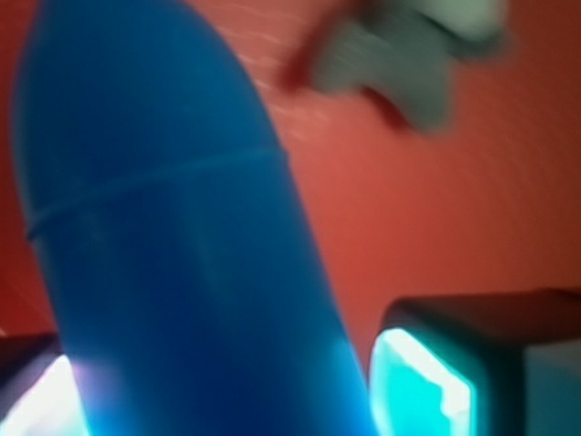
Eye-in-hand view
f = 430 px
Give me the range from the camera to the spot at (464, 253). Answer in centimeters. It's roughly 18.6 cm from the lens.
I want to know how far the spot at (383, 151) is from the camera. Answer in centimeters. 16.4 cm or so.
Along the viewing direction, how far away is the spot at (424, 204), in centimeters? The spot at (424, 204) sits about 17.5 cm away.
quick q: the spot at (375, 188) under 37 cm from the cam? Yes.
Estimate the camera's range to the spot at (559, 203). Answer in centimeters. Maybe 19.0 cm.
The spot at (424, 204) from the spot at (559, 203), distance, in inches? 2.5 in
